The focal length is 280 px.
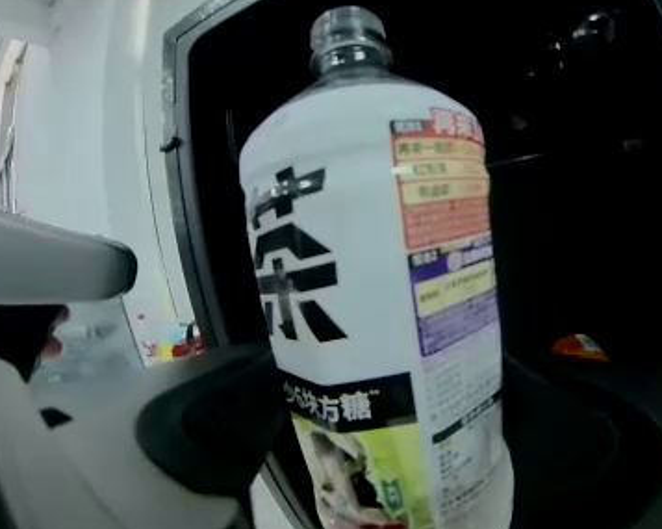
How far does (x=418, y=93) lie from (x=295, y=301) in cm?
5.7

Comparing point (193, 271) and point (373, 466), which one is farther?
point (193, 271)

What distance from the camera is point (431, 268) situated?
5.9 cm

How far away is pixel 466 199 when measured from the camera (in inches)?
2.43

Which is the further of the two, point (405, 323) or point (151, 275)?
point (151, 275)

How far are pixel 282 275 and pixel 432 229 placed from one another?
37mm

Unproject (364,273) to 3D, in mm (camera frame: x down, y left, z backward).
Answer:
(2, -7, -59)

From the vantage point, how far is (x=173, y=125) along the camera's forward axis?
19.8 centimetres

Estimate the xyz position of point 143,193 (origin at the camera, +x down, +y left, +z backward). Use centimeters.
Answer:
(-32.8, 99.8, -136.4)

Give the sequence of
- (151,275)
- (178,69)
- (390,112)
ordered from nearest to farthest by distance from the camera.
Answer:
(390,112) < (178,69) < (151,275)

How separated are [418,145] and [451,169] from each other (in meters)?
0.01

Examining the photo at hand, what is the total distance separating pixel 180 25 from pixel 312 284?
26.7 centimetres

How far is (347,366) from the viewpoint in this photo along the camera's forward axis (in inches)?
2.54

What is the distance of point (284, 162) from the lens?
6.3 centimetres

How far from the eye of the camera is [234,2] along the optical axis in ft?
0.51

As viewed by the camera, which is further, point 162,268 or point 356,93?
point 162,268

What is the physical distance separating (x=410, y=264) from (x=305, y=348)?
0.109ft

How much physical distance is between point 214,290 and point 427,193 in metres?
0.19

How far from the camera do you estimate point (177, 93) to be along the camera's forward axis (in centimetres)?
19.1

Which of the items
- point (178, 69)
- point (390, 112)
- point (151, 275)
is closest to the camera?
point (390, 112)

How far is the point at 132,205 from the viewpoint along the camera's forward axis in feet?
4.32

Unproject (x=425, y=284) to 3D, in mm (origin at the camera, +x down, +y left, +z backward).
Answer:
(5, -20, -59)

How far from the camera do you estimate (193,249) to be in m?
0.21
